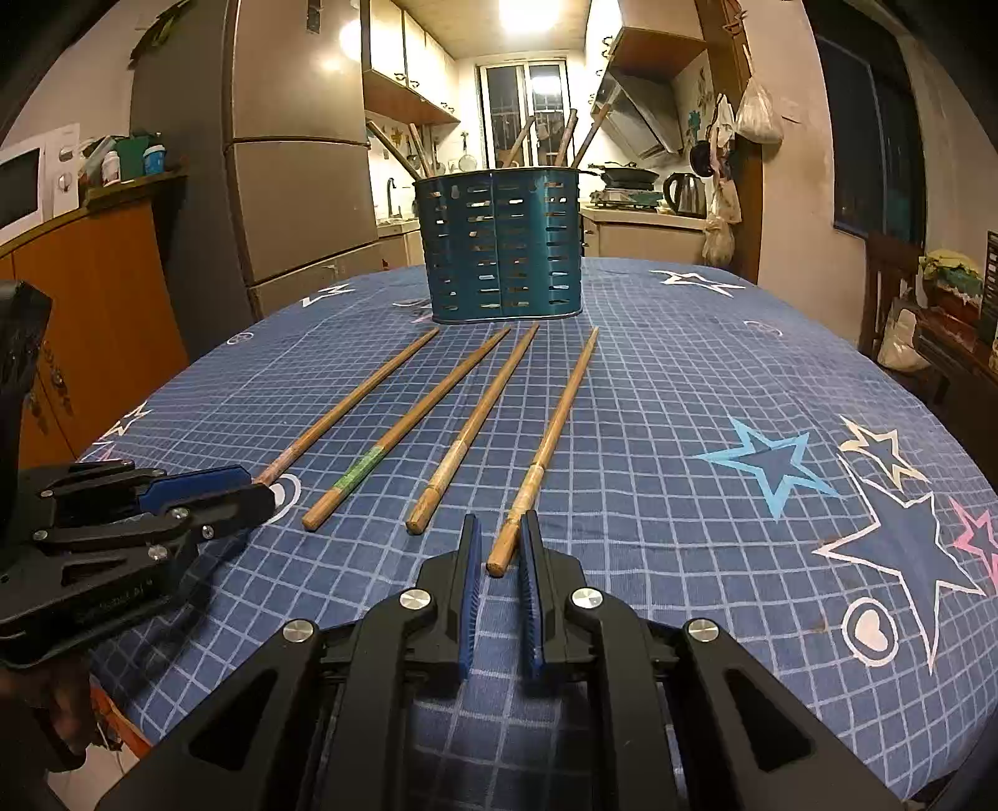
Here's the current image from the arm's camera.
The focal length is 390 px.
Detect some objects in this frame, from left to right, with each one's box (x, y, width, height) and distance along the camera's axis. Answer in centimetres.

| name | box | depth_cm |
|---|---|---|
| wooden chopstick | [255, 327, 185, 159] | 19.5 |
| wooden chopstick | [303, 328, 207, 203] | 16.4 |
| wooden chopstick | [406, 324, 133, 211] | 13.8 |
| teal metal basket | [415, 167, 167, 157] | 30.9 |
| wooden chopstick | [486, 327, 112, 250] | 12.3 |
| gas stove | [590, 188, 74, 22] | 171.0 |
| electric kettle | [662, 173, 44, 45] | 128.6 |
| white plastic bag | [702, 215, 33, 54] | 110.5 |

